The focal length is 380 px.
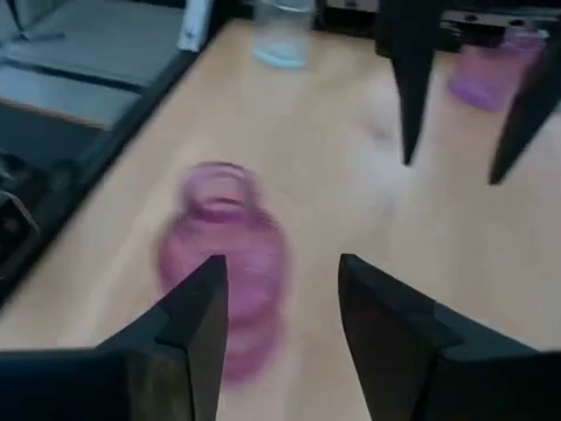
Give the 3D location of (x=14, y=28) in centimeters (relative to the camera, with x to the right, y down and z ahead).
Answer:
(-163.7, -112.1, 216.0)

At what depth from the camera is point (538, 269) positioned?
0.283m

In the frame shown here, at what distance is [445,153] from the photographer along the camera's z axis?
0.360 meters

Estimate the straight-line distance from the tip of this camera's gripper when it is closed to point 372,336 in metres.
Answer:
0.034

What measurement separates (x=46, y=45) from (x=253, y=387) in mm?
2348

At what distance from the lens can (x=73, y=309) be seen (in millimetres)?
230

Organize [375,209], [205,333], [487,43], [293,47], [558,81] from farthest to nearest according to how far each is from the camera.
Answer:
[293,47] → [487,43] → [375,209] → [558,81] → [205,333]

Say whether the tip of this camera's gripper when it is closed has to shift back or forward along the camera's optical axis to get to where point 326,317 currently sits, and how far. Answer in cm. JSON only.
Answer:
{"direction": "forward", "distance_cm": 13.4}

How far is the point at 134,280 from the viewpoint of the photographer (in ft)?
0.812

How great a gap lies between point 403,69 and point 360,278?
0.147m

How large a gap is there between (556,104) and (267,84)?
28.6cm

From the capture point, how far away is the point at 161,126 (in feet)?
1.172

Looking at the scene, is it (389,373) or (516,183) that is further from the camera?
(516,183)

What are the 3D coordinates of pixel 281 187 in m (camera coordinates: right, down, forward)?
(-0.001, -0.019, 0.316)

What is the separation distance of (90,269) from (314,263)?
0.511 ft

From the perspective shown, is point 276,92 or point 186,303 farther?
point 276,92

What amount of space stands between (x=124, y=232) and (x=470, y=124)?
34.2 cm

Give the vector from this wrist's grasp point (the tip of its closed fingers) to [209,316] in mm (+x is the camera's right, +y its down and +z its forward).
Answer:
(-13, 2, -39)

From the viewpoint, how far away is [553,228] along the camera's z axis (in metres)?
0.310

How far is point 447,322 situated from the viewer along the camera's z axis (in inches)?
2.74

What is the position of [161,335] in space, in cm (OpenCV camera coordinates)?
(-1.9, 2.0, 6.0)

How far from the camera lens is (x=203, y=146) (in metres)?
0.342

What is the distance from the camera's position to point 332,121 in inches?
14.98

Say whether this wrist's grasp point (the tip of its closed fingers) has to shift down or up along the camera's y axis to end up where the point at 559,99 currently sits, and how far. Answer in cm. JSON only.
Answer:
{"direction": "up", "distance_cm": 6.8}

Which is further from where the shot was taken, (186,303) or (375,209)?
(375,209)

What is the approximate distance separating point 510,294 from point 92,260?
11.25 inches

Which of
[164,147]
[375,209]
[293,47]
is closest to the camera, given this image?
[375,209]
